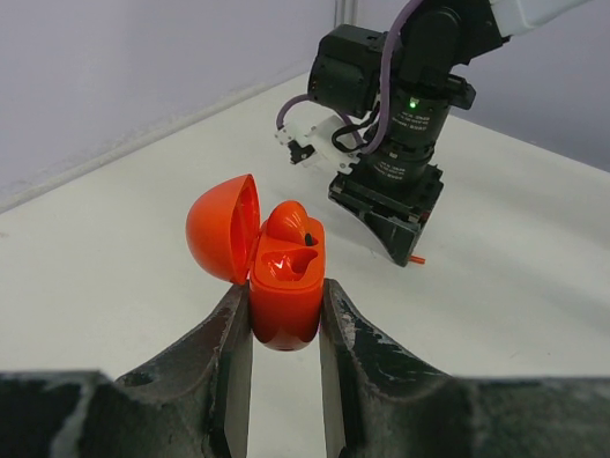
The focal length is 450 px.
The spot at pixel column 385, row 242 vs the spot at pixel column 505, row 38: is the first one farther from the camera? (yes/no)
Yes.

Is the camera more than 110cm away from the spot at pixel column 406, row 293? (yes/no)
No.

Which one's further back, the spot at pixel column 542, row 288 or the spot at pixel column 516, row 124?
The spot at pixel column 516, row 124.

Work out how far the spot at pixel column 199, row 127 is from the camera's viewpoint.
Roughly 72.3cm.

